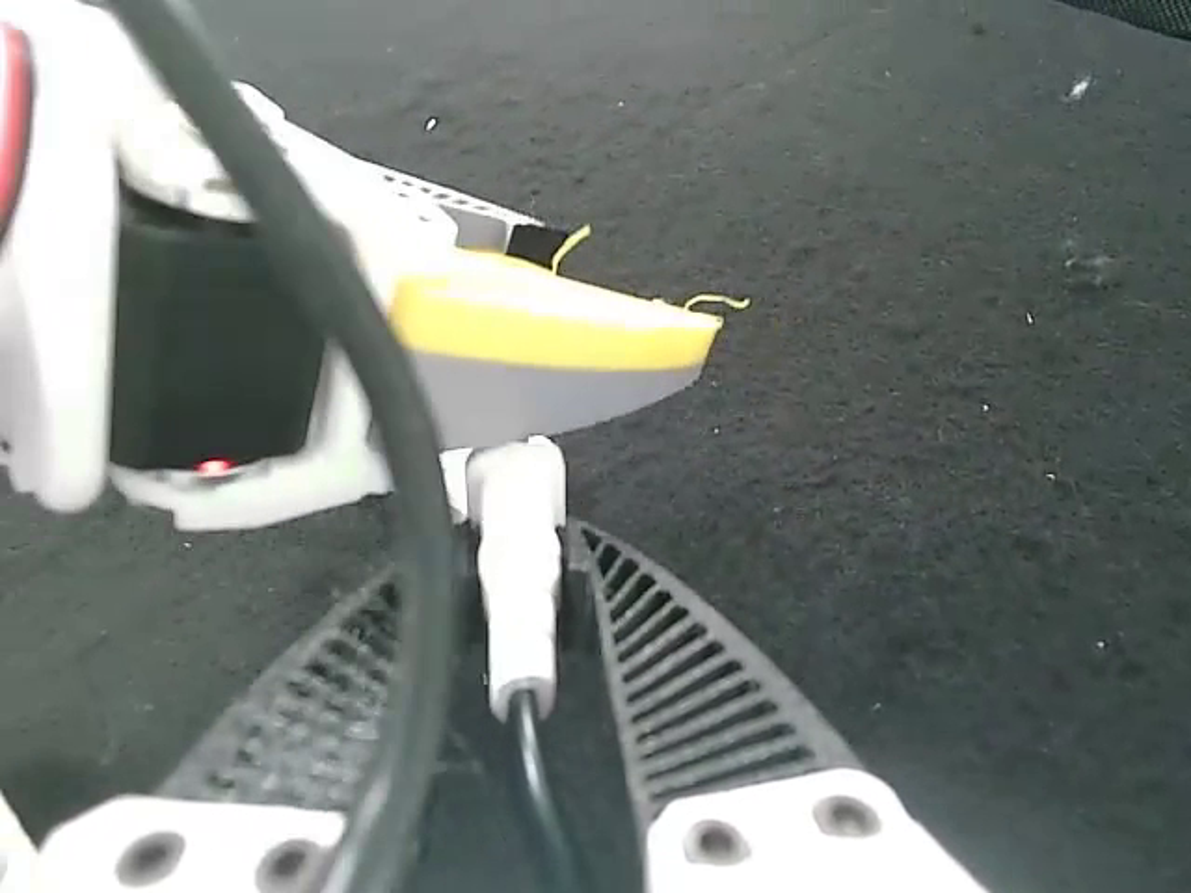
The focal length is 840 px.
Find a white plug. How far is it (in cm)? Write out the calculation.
Location: (514, 479)
Edges: (480, 581), (560, 577)
Apparent span = sqrt((560 - 480)**2 + (581 - 577)**2) = 80 px
Actual span ~ 1.1 cm
Distance = focal length * actual span / apparent span = 840 * 1.1 / 80 = 11.6 cm
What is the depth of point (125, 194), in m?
0.103
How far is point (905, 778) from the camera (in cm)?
17.5
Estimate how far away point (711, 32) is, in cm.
39.7
